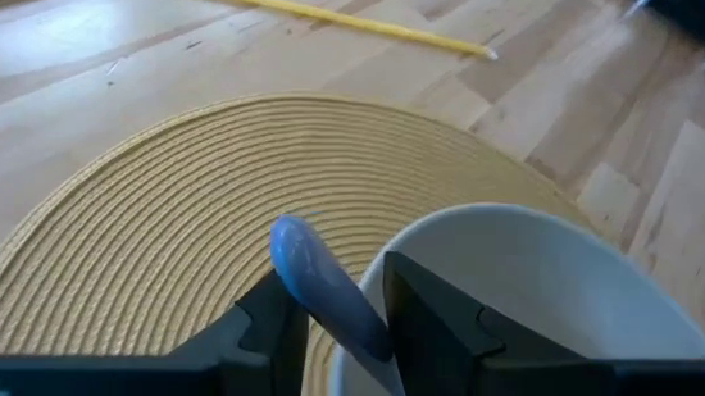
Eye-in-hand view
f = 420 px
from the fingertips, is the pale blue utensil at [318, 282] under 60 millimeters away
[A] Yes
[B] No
[A]
